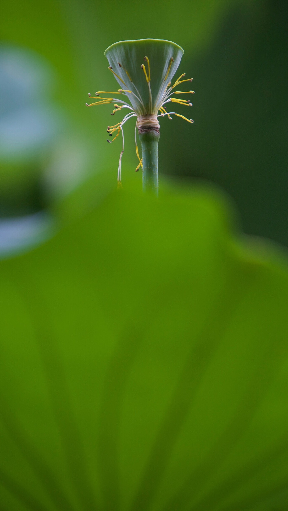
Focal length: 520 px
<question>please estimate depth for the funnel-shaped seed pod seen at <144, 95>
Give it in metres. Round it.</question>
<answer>0.23 meters</answer>
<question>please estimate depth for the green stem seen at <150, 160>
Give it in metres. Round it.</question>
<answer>0.21 meters</answer>
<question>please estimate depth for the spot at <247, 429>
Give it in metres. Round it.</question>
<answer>0.12 meters</answer>
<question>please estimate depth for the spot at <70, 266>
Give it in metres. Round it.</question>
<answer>0.10 meters</answer>
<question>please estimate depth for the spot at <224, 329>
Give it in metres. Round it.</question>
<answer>0.11 meters</answer>
